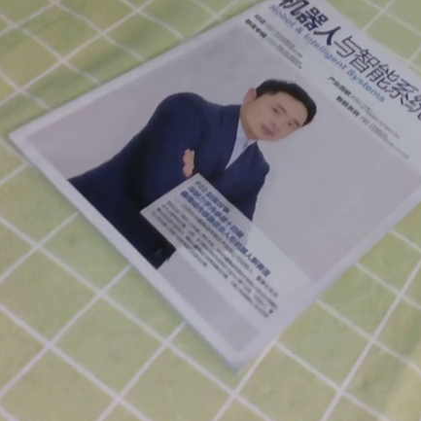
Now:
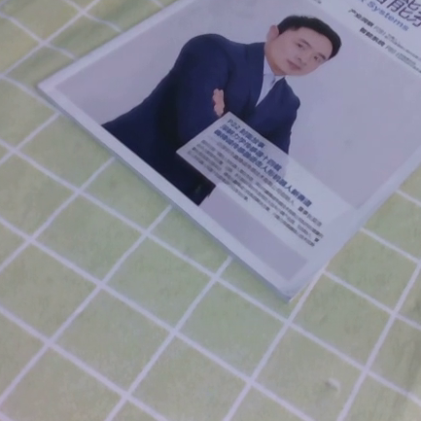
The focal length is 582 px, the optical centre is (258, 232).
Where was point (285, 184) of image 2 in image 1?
[245, 251]
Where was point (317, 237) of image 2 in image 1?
[272, 308]
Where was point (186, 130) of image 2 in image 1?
[153, 189]
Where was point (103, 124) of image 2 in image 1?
[69, 179]
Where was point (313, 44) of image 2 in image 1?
[289, 110]
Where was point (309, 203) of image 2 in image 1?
[268, 273]
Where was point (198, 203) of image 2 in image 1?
[157, 266]
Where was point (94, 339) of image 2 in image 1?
[36, 402]
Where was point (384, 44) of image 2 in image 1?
[359, 114]
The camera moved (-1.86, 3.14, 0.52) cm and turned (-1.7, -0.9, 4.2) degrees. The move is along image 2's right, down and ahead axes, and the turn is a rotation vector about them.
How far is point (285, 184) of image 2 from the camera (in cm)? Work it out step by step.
Same point in image 1: (245, 251)
Lens distortion: small
Without the rotation = (245, 251) rotated by (1.7, 0.9, -4.2) degrees = (255, 234)
Shift in y = 234 - 184 = 50 px
Pixels from centre = 234 - 232 = 2 px
Depth = (focal length * move down - pixels from centre * move ahead) / shift = (582 * 3.14 - 2 * 0.52) / 50 = (1827.48 - 1.04) / 50 = 1826.44 / 50 = 36.5 cm
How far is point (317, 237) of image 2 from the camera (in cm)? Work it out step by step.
Same point in image 1: (272, 308)
Lens distortion: small
Without the rotation = (272, 308) rotated by (1.7, 0.9, -4.2) degrees = (286, 289)
Shift in y = 289 - 237 = 52 px
Pixels from centre = 289 - 232 = 57 px
Depth = (focal length * move down - pixels from centre * move ahead) / shift = (582 * 3.14 - 57 * 0.52) / 52 = (1827.48 - 29.64) / 52 = 1797.84 / 52 = 34.6 cm
